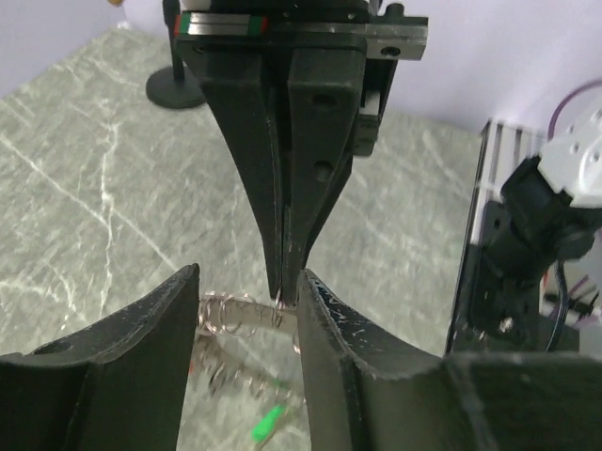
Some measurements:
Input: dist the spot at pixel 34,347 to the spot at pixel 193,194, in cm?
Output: 24.6 cm
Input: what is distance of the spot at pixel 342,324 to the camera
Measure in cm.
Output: 9.3 cm
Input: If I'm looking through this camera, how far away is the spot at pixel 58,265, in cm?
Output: 42.8 cm
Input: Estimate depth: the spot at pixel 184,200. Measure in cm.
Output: 50.8 cm
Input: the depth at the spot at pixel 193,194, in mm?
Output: 516 mm
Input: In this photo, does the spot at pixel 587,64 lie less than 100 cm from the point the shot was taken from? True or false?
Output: true
